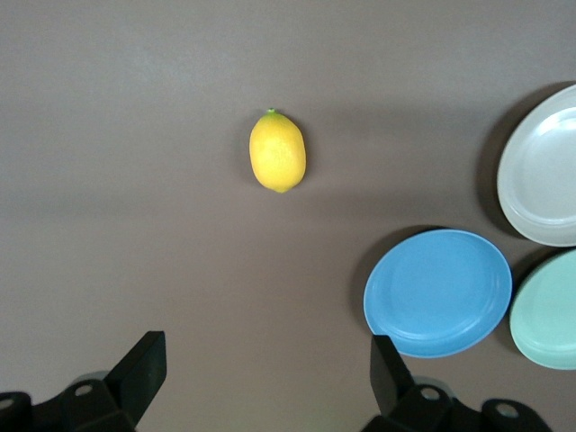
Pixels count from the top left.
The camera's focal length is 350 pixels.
How far is the lemon located at (278, 153) from where the picture was taken? (Unit: centimeters) A rough figure will do. Return JSON.
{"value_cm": 37}

How far is the spot at (372, 248) from where the picture was taken? (Unit: centimeters) A rough figure will do. Return JSON.
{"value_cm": 47}

How far is the spot at (204, 16) from where the picture was taken? (Unit: centimeters) A rough figure will do. Return JSON.
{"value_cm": 38}

How far is the spot at (520, 414) from where the picture was taken? (Unit: centimeters) A rough figure will do. Return JSON.
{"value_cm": 9}

How far is the spot at (557, 75) from where the picture was taken? (Unit: centimeters) A rough figure will do. Return JSON.
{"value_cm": 40}

How far is the spot at (237, 313) from where the picture was taken? (Unit: centimeters) A rough figure will do. Return JSON.
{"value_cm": 51}

Guess how far the spot at (208, 399) is from the lens. (Unit: centimeters) A rough figure will do. Return JSON.
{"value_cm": 56}

What's the z-distance of the spot at (334, 408) from the camera? (Unit: centimeters) A rough figure will do. Return JSON.
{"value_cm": 57}

